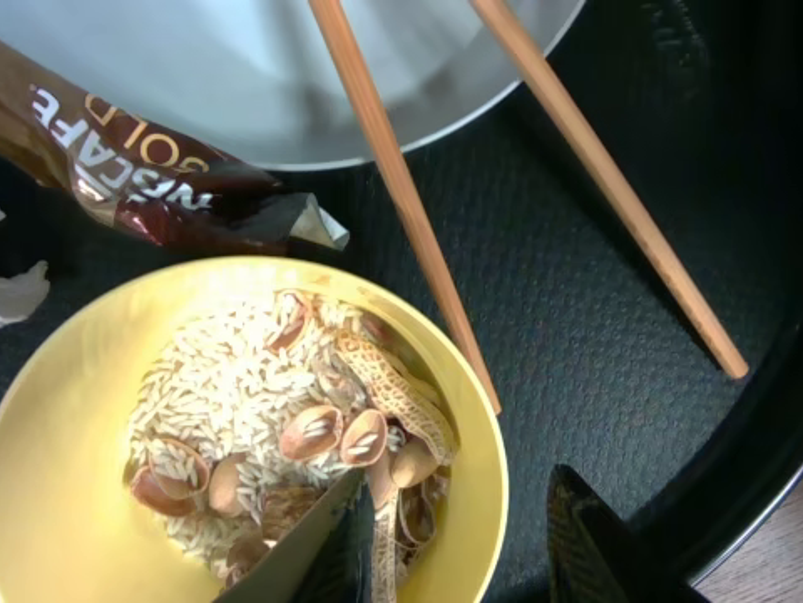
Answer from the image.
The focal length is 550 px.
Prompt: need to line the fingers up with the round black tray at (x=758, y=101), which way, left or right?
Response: right

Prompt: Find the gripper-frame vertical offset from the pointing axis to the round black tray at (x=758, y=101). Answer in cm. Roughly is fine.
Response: up: 5 cm

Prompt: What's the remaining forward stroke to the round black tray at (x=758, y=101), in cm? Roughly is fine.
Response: 12 cm

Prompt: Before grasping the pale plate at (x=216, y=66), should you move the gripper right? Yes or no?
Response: no

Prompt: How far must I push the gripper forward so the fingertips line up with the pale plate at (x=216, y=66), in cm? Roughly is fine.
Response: 10 cm

